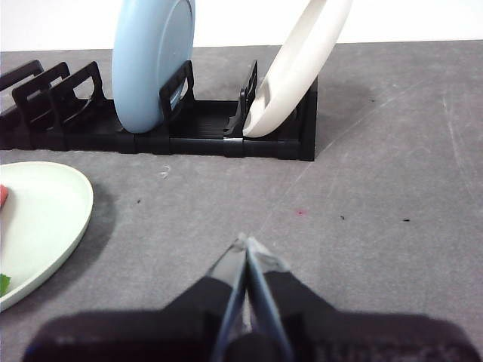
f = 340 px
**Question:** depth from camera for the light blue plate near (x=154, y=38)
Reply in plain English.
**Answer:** I'd say 0.314 m.

